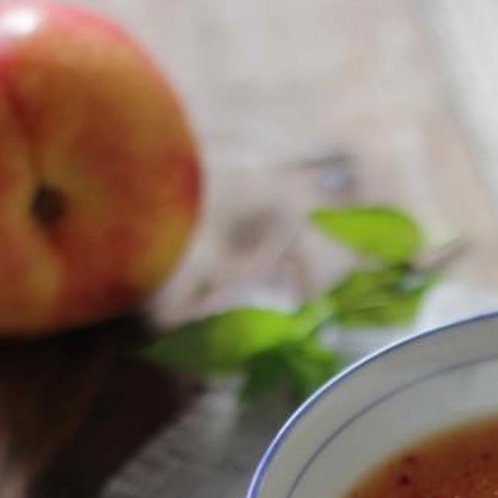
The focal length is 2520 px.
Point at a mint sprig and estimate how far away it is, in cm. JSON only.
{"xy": [302, 326], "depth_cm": 54.6}
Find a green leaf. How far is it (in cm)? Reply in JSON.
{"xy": [225, 339], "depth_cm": 53.9}
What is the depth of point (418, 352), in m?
0.49
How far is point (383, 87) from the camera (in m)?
0.62
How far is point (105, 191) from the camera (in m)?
0.55
